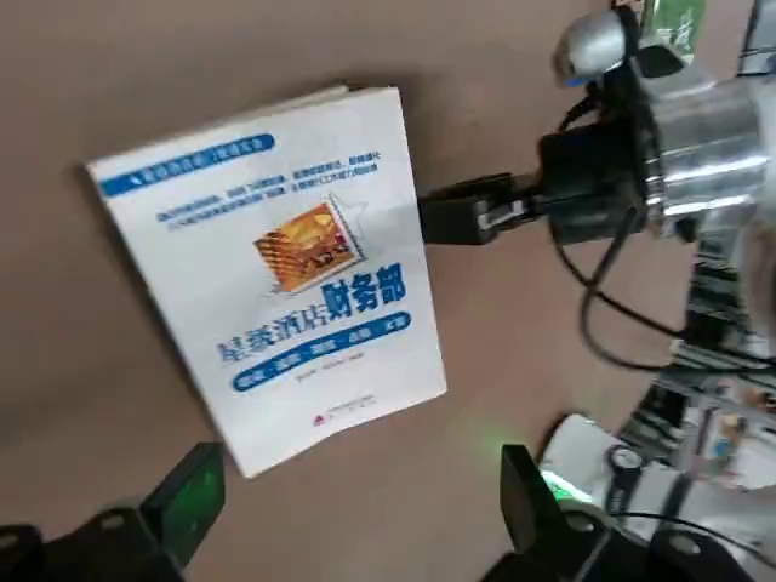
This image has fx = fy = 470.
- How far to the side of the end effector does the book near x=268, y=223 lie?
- Left: 65 millimeters.
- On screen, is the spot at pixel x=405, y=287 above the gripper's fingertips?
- Yes.
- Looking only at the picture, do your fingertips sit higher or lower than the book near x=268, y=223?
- Lower.
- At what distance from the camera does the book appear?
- 276 millimeters.
